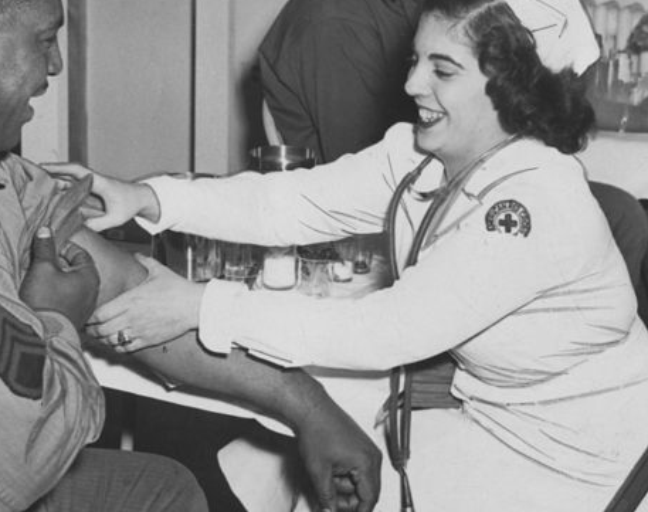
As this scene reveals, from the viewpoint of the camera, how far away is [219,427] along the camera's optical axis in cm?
357

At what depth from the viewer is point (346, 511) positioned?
1.99 m

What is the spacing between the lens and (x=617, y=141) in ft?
12.3

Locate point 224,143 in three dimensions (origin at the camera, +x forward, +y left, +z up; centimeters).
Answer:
(495, 36, 40)

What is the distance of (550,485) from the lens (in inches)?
81.3

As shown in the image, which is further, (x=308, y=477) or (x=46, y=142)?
(x=46, y=142)

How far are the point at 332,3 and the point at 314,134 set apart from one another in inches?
13.2

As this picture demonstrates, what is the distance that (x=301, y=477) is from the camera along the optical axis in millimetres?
2303

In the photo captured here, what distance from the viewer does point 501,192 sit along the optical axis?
1.99 m

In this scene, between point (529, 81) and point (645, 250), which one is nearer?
point (529, 81)

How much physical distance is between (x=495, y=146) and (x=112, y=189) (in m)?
0.63

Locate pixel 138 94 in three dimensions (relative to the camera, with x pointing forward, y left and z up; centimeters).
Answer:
(506, 68, 59)

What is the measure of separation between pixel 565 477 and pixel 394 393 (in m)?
0.28

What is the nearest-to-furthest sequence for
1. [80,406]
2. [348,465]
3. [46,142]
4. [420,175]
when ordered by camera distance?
[80,406] < [348,465] < [420,175] < [46,142]

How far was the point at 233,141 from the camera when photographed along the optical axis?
5.11m

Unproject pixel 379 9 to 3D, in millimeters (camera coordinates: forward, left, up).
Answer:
(3531, -142, 635)

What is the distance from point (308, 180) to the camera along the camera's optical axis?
95.9 inches

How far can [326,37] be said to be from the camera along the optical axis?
346 centimetres

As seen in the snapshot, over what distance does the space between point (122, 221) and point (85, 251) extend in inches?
11.6

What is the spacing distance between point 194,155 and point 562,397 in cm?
310

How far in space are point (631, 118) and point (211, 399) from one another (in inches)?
87.2

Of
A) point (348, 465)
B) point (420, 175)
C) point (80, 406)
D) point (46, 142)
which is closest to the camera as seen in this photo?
point (80, 406)

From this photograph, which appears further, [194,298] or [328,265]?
[328,265]
